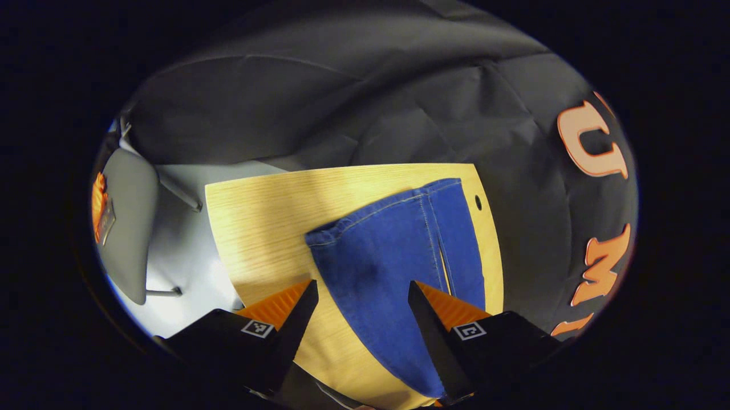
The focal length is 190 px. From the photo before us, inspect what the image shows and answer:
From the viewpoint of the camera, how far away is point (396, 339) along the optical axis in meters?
0.191

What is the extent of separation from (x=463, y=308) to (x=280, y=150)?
888 millimetres

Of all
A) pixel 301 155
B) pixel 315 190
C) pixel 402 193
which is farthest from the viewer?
pixel 301 155

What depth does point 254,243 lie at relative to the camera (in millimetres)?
139

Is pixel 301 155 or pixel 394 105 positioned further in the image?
pixel 301 155

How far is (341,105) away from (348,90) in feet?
0.292

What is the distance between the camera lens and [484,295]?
1.299 ft

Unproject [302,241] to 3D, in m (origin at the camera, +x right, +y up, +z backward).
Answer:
(-0.060, -0.037, -0.168)

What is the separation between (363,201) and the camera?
0.229m

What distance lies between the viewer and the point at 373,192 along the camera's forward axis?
0.244m

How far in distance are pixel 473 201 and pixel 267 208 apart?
556 mm

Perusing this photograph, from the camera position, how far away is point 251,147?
0.613 meters

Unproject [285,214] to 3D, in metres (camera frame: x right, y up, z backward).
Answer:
(-0.076, -0.007, -0.165)

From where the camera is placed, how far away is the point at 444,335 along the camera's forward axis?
6.4 cm

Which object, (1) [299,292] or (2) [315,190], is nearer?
(1) [299,292]

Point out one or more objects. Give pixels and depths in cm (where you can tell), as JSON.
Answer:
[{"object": "jeans", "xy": [393, 256], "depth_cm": 23.2}, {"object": "wooden table", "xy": [268, 216], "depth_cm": 15.4}, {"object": "grey chair", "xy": [128, 222]}, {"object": "cuffs", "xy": [386, 203], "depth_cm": 24.7}]

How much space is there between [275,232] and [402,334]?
0.232 metres

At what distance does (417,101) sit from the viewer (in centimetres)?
56.9
